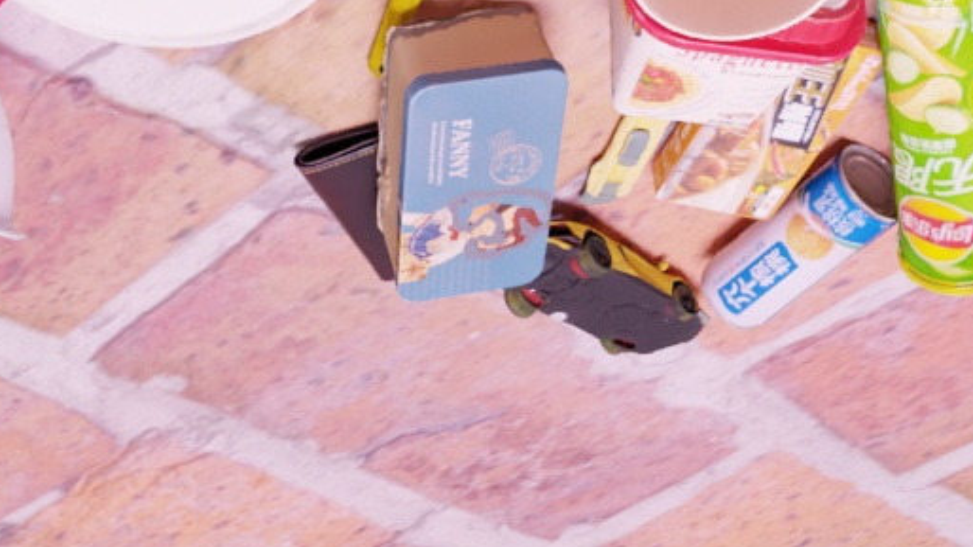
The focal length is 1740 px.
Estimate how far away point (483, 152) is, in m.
0.894
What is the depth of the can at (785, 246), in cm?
103.8
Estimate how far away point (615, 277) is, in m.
1.050
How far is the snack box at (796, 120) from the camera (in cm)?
96.8
